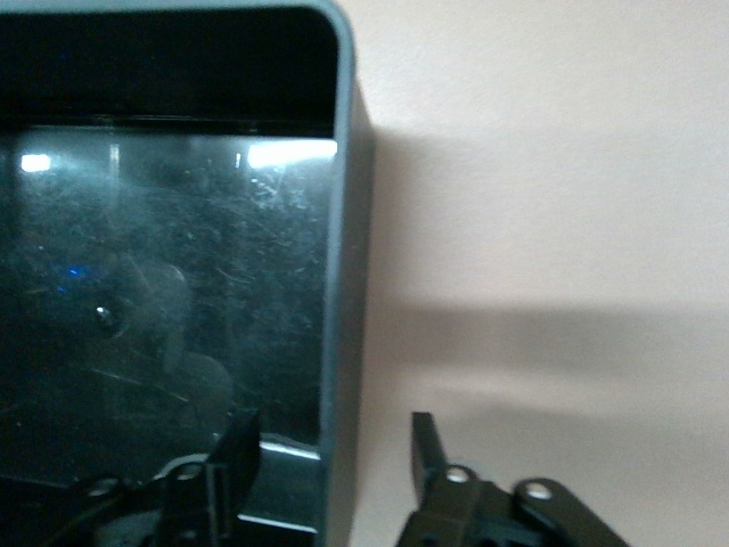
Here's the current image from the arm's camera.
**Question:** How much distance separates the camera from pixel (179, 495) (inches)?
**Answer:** Approximately 4 inches.

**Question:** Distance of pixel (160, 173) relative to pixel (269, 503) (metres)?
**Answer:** Approximately 0.19 metres.

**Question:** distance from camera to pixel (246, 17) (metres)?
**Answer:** Approximately 0.13 metres.

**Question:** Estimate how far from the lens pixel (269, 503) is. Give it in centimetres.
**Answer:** Approximately 24 centimetres.

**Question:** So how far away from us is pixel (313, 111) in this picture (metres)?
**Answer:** Approximately 0.21 metres.

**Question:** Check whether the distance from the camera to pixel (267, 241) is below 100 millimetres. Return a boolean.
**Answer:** False

